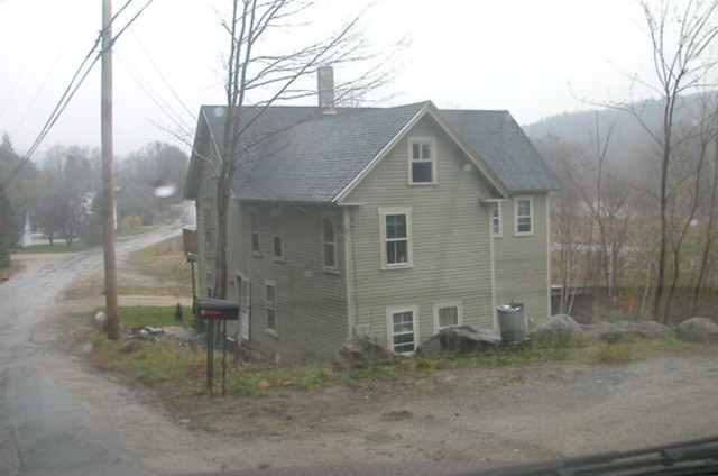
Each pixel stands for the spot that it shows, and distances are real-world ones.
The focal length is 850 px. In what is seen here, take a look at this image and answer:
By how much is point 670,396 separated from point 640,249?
1348cm

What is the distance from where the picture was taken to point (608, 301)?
20984 millimetres

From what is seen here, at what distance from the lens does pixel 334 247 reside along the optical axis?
1797cm

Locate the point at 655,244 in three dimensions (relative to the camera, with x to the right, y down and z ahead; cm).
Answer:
(678, 14, 1936)

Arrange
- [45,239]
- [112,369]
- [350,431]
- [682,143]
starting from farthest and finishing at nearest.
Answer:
1. [45,239]
2. [682,143]
3. [112,369]
4. [350,431]

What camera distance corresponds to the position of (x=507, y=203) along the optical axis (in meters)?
21.9

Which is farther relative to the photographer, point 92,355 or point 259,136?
point 259,136

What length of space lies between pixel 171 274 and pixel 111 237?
29.6 ft

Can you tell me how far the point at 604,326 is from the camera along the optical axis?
12.8 metres

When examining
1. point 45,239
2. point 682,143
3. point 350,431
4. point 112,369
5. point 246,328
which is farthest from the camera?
point 45,239

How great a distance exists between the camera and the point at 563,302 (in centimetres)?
2134

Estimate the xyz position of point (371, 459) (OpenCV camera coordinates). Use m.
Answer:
(0.09, 1.59, 6.09)

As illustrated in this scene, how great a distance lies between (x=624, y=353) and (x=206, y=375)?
497 centimetres

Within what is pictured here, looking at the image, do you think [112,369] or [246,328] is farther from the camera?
[246,328]

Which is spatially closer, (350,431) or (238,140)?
(350,431)

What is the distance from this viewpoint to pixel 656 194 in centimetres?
1806

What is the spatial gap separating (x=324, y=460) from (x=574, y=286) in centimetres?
1665

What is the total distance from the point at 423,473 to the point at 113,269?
1080 centimetres

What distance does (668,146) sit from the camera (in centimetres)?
1625

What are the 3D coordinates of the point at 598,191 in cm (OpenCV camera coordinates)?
(600, -117, 2122)

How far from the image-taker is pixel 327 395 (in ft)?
27.9

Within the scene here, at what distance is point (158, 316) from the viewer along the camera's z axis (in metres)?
20.8

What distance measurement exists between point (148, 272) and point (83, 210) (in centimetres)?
428
